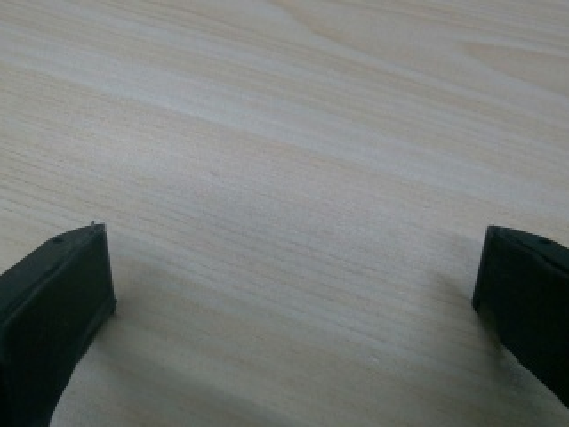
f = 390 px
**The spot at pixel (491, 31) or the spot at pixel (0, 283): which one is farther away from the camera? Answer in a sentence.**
The spot at pixel (491, 31), it's more distant.

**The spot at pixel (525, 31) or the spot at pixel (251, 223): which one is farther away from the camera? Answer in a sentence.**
The spot at pixel (525, 31), it's more distant.

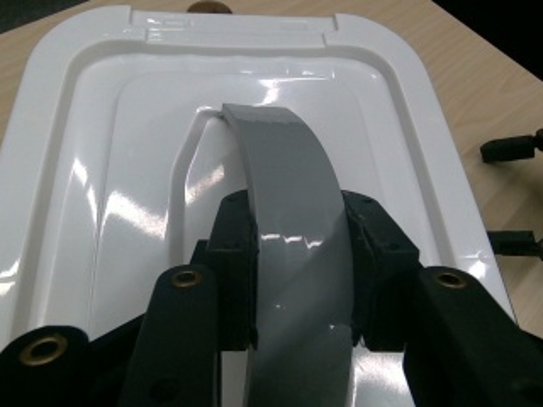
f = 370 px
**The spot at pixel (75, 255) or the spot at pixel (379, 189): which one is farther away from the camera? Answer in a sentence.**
The spot at pixel (379, 189), it's more distant.

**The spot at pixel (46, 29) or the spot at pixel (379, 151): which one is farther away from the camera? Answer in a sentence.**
The spot at pixel (46, 29), it's more distant.

